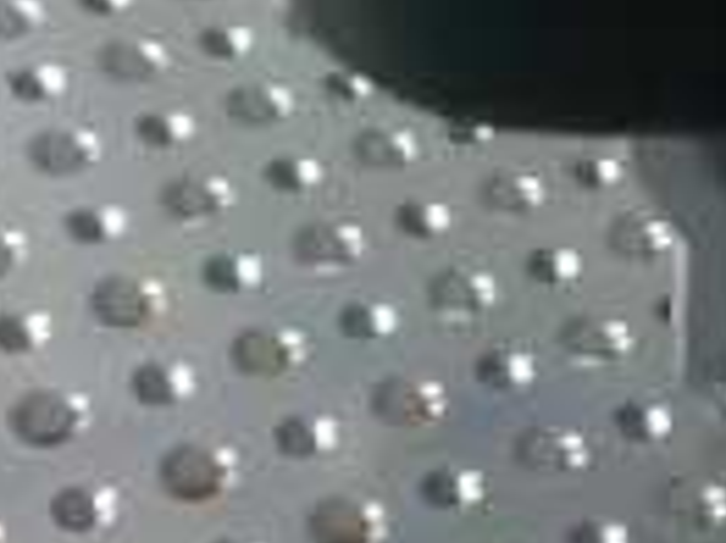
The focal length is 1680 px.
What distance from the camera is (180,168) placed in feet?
0.815

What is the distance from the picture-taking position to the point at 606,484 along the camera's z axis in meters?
0.218

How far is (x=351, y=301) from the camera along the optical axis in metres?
0.235

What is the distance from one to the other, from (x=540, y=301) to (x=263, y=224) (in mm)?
41

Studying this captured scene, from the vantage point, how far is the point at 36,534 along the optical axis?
0.213 m

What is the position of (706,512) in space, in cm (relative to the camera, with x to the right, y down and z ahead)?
(4.4, 3.2, 21.6)

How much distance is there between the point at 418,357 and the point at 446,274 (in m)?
0.015

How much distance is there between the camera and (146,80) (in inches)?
10.18

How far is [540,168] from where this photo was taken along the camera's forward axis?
0.821 feet

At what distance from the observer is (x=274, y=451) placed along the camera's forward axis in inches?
8.67

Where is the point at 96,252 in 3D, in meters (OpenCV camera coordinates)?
(-0.036, -0.003, 0.239)

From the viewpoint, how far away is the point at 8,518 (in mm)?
214

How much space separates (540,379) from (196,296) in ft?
0.157

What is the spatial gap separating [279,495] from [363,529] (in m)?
0.011

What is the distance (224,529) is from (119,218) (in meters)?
0.052

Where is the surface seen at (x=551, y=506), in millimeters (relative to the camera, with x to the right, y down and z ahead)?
(24, 30, 216)

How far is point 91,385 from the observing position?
8.90 inches
